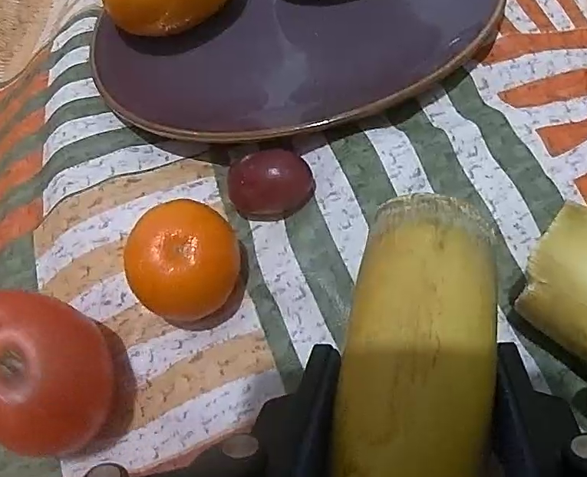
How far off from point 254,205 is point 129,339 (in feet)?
0.191

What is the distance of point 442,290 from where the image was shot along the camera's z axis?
9.5 centimetres

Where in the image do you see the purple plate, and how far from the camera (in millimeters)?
[340,66], 177 millimeters

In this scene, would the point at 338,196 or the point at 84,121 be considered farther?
the point at 84,121

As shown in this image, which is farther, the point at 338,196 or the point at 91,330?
the point at 338,196

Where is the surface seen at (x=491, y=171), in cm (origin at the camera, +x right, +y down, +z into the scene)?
(6.1, -2.1, 13.7)

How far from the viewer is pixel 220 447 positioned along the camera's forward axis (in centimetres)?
8.1

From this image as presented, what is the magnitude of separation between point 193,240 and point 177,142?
0.204 feet

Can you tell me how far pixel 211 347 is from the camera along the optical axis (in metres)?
0.134

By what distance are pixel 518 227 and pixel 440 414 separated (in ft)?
0.232

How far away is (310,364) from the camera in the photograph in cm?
10.8

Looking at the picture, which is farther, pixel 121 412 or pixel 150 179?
pixel 150 179

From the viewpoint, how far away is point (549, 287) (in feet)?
0.328

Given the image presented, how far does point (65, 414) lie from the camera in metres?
0.098

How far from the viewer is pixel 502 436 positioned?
0.279ft

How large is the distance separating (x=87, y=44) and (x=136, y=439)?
0.586 feet

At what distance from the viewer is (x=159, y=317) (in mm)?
143

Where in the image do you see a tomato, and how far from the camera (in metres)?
(37, 373), 0.099 metres

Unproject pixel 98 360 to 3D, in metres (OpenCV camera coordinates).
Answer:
(-0.052, 0.031, 0.113)
